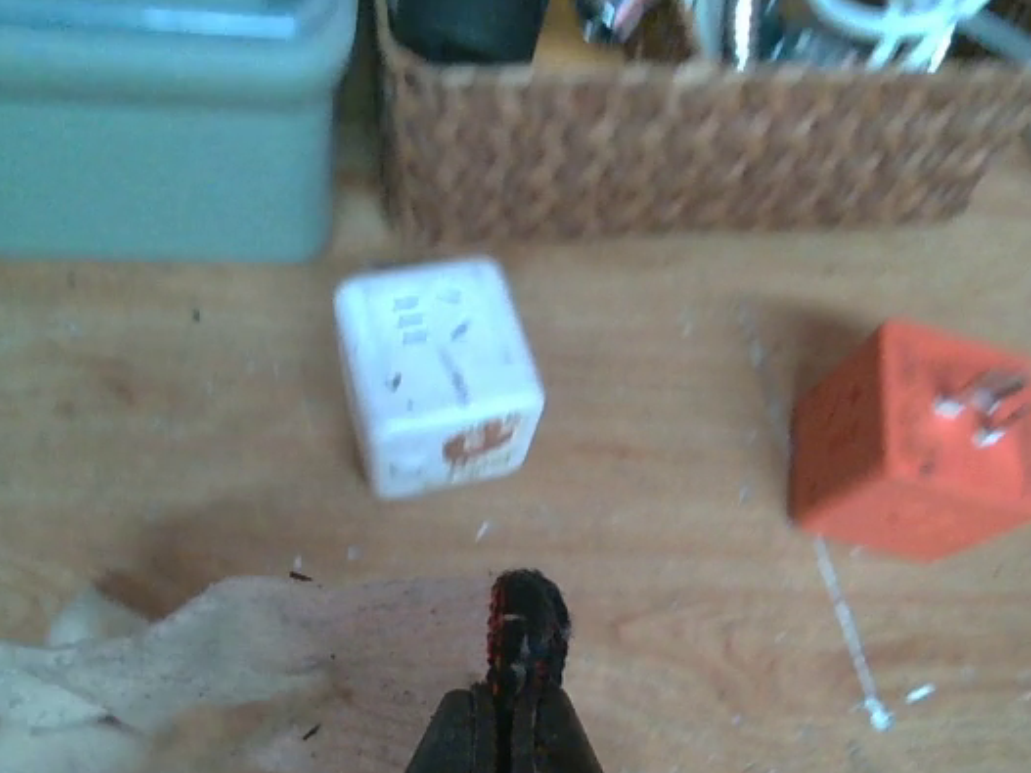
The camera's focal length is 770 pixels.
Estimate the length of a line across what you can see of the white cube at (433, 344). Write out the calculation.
Physical size ≈ 7.5 cm
Edge pixels: (416, 266), (464, 482)
Size in pixels = √((464 - 416)² + (482 - 266)²) = 221 px
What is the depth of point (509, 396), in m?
0.231
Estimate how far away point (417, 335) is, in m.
0.235
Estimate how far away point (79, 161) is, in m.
0.237
